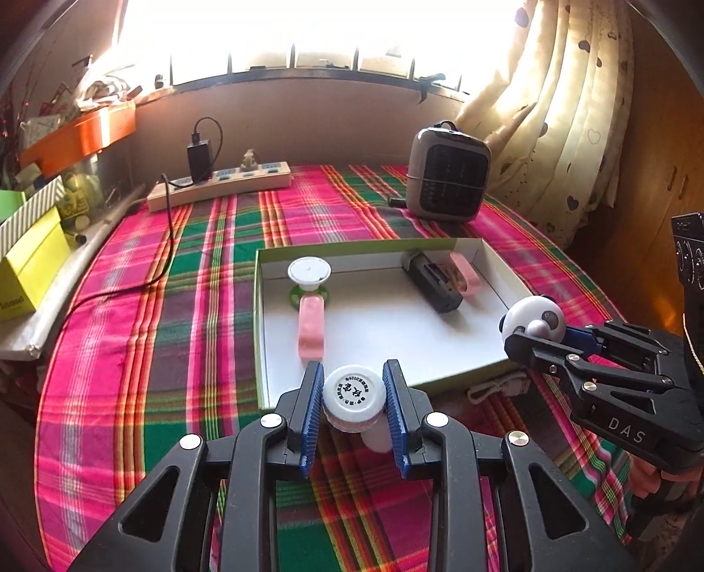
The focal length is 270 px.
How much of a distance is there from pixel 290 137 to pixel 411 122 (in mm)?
289

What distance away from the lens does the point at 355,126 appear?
0.53 meters

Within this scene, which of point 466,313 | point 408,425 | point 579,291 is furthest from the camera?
point 579,291

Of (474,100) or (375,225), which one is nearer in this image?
(375,225)

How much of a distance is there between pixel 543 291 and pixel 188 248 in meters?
0.44

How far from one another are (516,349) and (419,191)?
0.26 m

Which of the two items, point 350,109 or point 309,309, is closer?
point 309,309

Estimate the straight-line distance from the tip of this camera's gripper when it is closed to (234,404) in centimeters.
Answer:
9.2

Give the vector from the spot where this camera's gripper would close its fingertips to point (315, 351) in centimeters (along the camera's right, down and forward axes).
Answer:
(-2.4, 0.0, 4.9)

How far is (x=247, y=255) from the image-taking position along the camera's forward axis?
273 millimetres

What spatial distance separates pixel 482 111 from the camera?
0.48 m

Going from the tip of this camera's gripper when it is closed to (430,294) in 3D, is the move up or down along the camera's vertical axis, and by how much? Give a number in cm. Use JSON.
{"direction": "up", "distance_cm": 3.9}

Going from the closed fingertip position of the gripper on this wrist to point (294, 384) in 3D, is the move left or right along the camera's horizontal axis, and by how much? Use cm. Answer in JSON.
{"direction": "left", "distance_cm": 3.9}

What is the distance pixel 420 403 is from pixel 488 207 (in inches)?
19.56

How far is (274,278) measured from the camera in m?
0.25

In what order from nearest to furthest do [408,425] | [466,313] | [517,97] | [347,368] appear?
[408,425]
[347,368]
[466,313]
[517,97]

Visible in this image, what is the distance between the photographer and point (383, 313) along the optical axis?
0.755 feet

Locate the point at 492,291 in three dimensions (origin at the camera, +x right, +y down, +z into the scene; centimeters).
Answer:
(15.2, -0.8, 26.7)

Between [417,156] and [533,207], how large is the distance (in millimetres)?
599

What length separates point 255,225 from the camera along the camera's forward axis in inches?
12.53

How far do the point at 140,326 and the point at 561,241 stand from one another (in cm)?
113.7

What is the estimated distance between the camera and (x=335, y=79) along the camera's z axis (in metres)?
0.45

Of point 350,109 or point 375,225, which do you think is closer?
point 375,225

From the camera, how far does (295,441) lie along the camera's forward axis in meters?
0.07

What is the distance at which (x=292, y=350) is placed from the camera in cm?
19.4

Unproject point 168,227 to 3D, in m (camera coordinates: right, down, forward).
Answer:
(-0.260, -0.101, 0.310)

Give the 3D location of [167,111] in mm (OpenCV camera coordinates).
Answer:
(-397, -404, 377)
